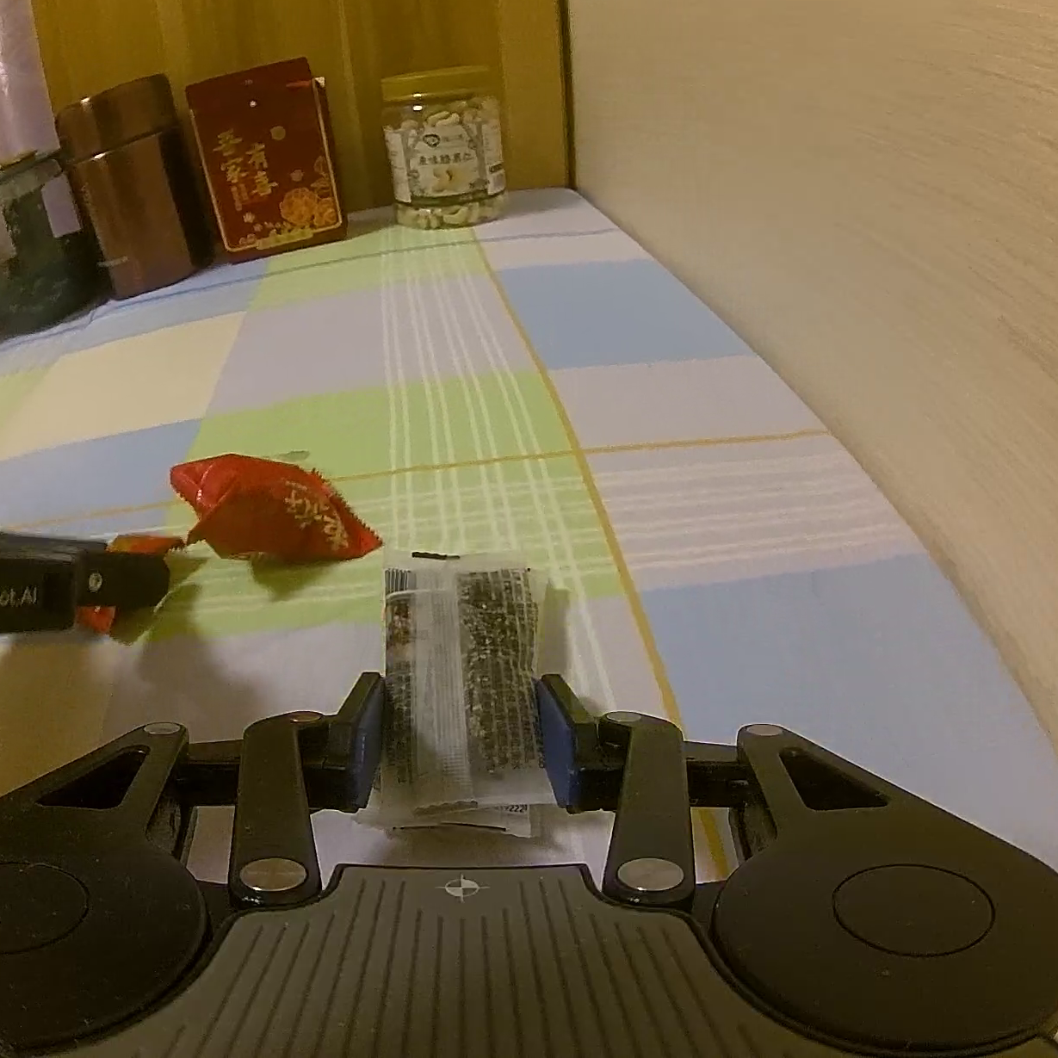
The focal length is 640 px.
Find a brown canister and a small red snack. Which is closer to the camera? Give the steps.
Brown canister: pixel (129, 170), depth ≈ 42.6 cm
Small red snack: pixel (269, 508), depth ≈ 20.4 cm
Compare the depths: 20.4 < 42.6
Answer: small red snack
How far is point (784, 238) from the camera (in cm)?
26.0
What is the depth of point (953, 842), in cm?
5.1
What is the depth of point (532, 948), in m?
0.048
